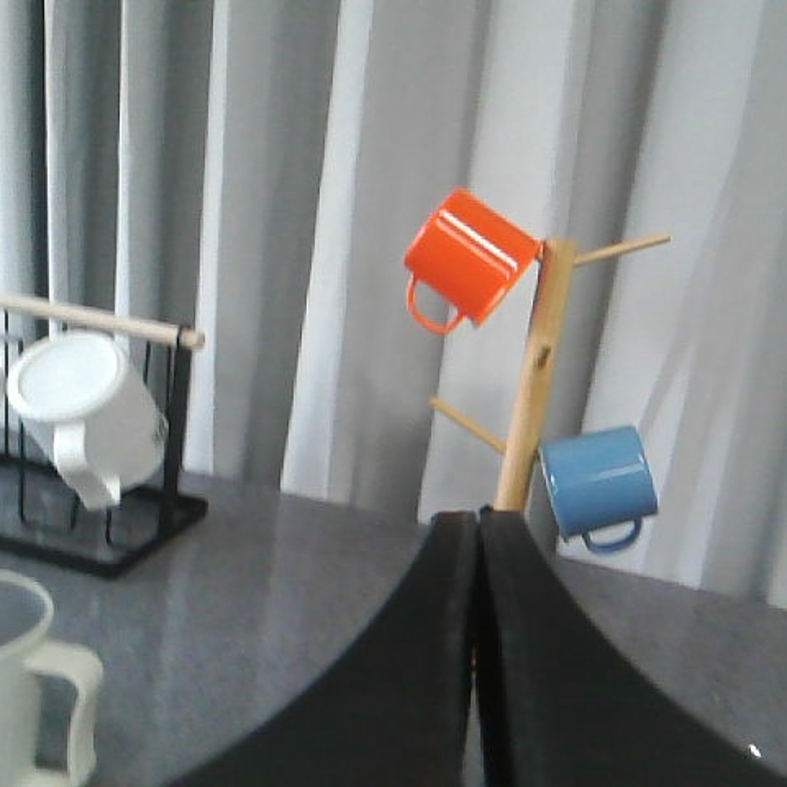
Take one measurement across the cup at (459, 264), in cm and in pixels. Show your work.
Physical size ≈ 6.7 cm
Edges: (419, 233), (501, 298)
Size in the image = √((501 − 419)² + (298 − 233)²) = 105 px
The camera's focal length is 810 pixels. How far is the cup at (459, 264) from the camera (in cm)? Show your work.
Distance = focal length × physical size / size in the image = 810 × 6.7 / 105 = 51.7 cm
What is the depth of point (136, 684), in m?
0.478
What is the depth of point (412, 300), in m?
0.539
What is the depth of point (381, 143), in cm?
68.8
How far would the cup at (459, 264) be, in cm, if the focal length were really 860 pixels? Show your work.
Distance = focal length × physical size / size in the image = 860 × 6.7 / 105 = 54.9 cm
